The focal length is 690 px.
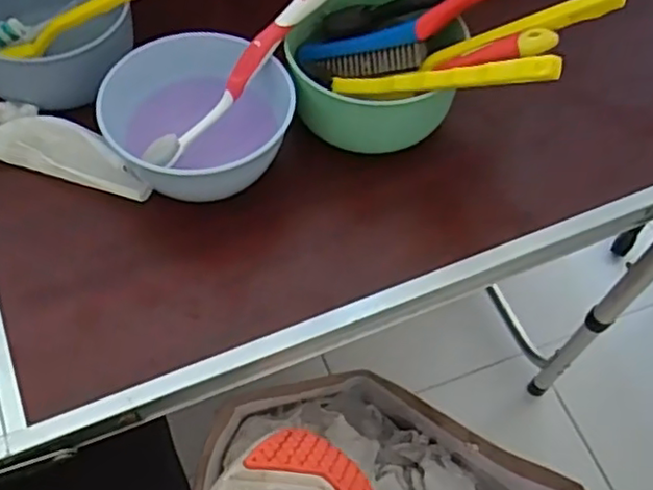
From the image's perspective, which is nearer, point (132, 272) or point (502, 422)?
point (132, 272)

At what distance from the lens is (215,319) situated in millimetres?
381

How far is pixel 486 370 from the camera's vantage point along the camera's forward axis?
3.346 feet

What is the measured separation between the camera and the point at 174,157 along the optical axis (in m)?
0.41

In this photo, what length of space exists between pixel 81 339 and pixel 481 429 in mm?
776

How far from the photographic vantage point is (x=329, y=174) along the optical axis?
0.44m

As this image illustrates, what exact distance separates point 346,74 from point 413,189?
85mm

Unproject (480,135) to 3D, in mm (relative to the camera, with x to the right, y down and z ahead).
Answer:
(102, -72, 464)

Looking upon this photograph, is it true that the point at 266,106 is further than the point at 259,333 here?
Yes

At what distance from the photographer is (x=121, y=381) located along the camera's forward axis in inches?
13.98

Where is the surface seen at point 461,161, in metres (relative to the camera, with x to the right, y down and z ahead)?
(0.087, -0.054, 0.452)

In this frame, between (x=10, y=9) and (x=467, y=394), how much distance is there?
80.6cm

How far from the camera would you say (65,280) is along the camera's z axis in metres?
0.39

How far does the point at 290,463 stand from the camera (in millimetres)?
334

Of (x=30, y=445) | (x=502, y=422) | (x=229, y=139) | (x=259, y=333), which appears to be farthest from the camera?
(x=502, y=422)

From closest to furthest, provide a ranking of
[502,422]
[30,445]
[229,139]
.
[30,445], [229,139], [502,422]

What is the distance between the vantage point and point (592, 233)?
1.388 ft

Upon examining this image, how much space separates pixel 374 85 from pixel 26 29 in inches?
9.33

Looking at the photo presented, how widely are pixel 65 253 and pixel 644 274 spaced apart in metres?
0.55

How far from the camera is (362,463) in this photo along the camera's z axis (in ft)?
2.30

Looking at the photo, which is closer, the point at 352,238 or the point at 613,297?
the point at 352,238

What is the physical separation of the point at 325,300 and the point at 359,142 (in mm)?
110

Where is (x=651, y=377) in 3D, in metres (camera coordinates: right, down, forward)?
(0.465, 0.190, 1.007)
